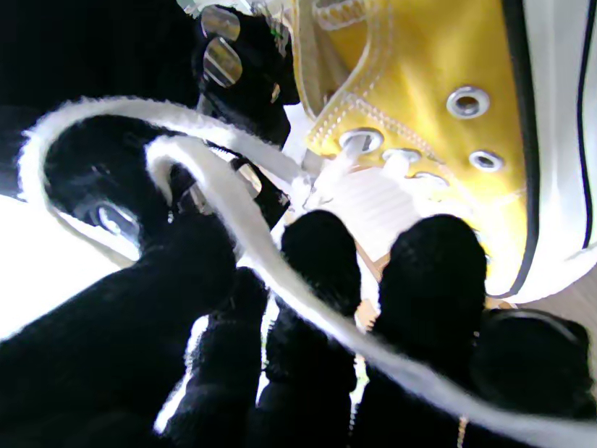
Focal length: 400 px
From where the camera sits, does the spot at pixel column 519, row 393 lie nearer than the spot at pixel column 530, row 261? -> Yes.
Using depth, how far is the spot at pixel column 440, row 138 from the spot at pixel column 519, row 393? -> 2.4 inches.
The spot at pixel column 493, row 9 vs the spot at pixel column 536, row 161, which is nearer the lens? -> The spot at pixel column 493, row 9.
